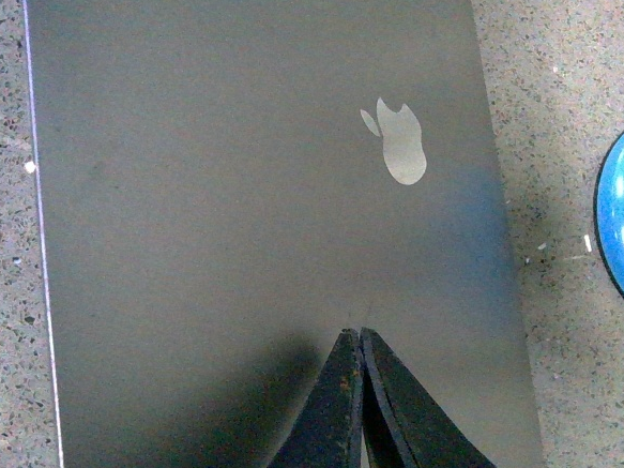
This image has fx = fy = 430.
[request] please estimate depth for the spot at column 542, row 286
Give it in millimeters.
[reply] Looks like 235 mm.
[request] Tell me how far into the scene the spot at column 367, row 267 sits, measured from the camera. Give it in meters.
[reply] Somewhere near 0.122 m.
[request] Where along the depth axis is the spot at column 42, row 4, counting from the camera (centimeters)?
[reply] 7.9 cm or so.
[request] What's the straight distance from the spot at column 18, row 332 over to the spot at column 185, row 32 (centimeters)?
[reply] Approximately 15.0 cm.
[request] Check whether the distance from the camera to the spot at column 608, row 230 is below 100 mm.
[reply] Nope.
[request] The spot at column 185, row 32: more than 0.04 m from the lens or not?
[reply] Yep.
